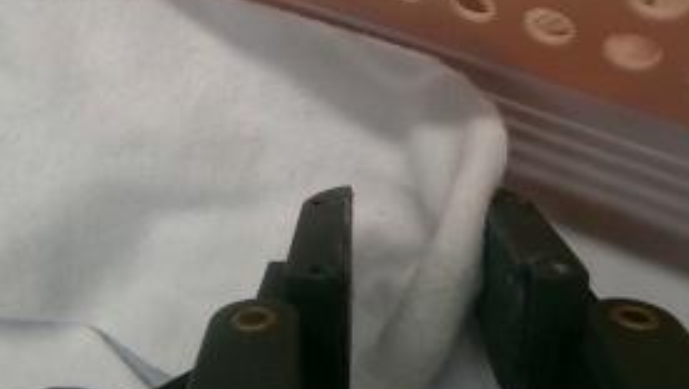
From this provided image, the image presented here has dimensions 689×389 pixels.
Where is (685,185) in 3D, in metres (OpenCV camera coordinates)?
(0.069, -0.002, 0.106)

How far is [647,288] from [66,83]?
0.126 metres

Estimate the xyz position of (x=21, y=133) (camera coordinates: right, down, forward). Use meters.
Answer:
(-0.067, -0.013, 0.115)

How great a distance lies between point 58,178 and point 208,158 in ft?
0.100

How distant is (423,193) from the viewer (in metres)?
0.096

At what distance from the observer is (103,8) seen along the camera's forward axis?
0.120 metres

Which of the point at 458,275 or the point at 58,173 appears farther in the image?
the point at 58,173

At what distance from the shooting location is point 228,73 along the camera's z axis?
11.1 centimetres

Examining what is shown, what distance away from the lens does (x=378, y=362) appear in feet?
0.286

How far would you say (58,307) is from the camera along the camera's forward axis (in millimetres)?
108

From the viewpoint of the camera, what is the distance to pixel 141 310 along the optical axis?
4.03 inches

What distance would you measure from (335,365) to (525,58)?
0.248 feet

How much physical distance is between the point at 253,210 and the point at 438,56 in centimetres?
5.7

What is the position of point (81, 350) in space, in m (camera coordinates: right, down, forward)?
(-0.050, 0.030, 0.104)

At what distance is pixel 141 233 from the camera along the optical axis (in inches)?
4.26

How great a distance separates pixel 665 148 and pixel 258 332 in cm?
9.2

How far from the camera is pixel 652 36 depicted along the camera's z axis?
8.7cm

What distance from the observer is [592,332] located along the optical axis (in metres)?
0.066

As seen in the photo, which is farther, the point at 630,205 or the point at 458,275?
the point at 630,205

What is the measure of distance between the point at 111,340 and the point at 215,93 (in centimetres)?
5.2
